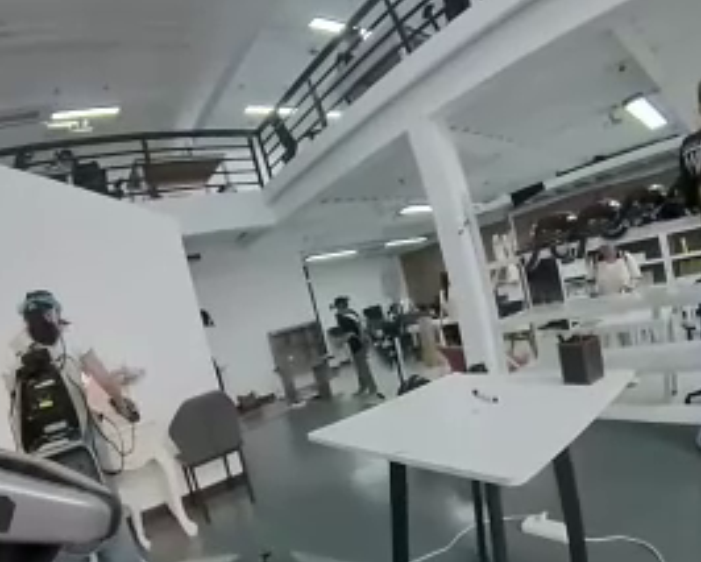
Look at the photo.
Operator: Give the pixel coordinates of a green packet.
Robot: not in the image
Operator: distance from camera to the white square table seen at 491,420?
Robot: 0.93 metres
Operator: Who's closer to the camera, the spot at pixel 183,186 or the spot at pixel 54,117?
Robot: the spot at pixel 183,186
